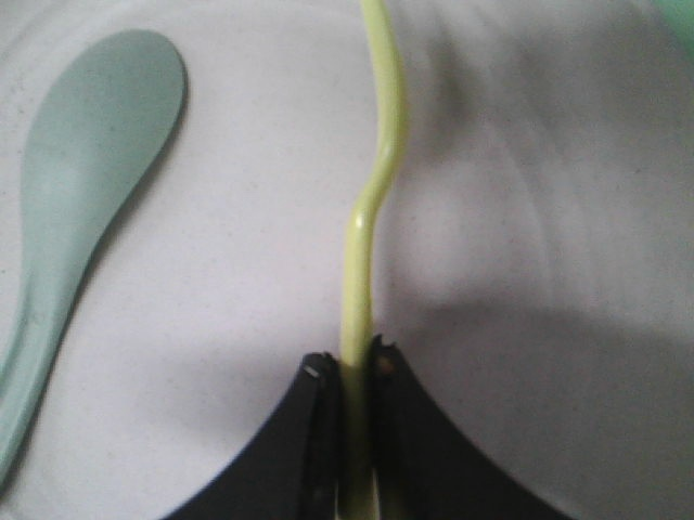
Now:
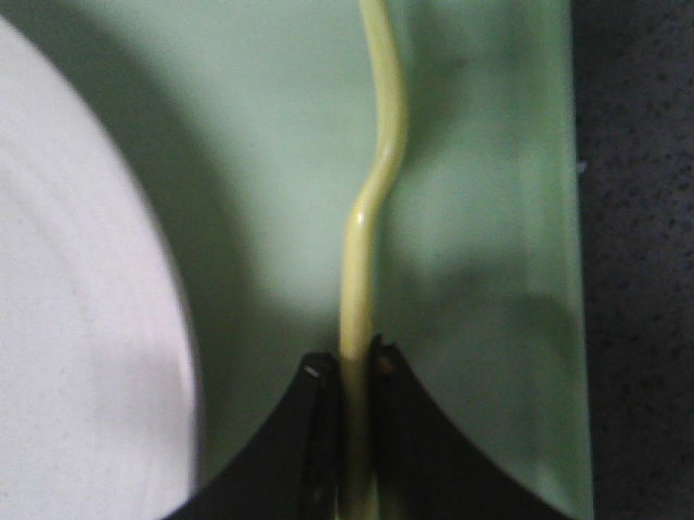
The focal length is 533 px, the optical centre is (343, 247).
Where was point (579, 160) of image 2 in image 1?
out of view
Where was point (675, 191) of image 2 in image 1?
out of view
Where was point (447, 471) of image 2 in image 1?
on the gripper
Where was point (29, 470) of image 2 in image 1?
hidden
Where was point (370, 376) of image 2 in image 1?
on the gripper
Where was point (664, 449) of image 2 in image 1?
out of view
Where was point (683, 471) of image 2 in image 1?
out of view
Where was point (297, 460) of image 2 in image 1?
on the gripper
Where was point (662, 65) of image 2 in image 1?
out of view
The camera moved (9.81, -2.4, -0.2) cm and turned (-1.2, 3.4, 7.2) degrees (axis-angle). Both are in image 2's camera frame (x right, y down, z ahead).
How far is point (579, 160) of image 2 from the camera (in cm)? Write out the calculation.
Same point in image 1: out of view, so can't triangulate
Depth: about 12.9 cm
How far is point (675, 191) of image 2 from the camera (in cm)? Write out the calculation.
Same point in image 1: out of view, so can't triangulate
Depth: about 12.7 cm
